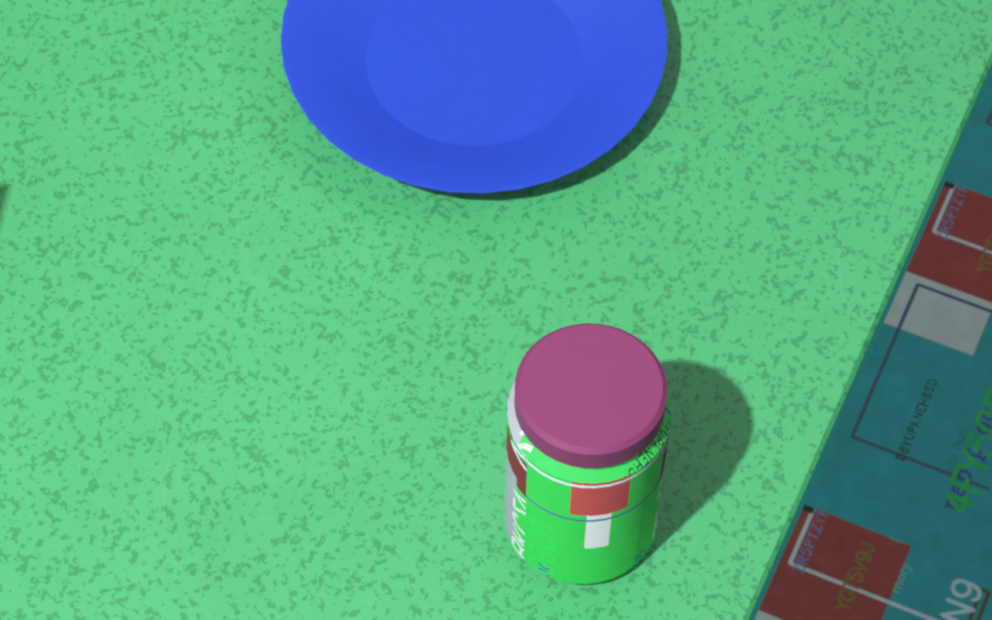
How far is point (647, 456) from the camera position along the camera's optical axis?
3.342ft

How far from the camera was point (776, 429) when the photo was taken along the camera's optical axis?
113.5cm

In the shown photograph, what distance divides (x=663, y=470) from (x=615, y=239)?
16.8cm

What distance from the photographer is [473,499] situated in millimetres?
1115

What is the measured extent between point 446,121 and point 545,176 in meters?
0.066

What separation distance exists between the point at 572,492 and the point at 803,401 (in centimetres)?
16.4

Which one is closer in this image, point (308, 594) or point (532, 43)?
point (308, 594)

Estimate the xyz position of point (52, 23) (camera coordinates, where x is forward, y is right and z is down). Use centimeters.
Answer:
(125.2, -21.3, -13.8)

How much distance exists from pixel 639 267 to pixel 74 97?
28.1cm

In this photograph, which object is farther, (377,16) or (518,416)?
(377,16)

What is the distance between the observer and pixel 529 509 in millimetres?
1052

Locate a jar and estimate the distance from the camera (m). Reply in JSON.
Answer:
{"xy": [586, 452], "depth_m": 1.000}

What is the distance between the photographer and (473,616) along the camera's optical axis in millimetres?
1086

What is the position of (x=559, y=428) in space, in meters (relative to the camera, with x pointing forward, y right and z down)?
(1.004, 0.025, 0.046)

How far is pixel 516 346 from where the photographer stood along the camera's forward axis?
115.7cm

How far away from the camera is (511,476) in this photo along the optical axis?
105.2 cm

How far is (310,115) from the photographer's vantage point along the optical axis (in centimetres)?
119.7

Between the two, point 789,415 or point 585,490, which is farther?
point 789,415
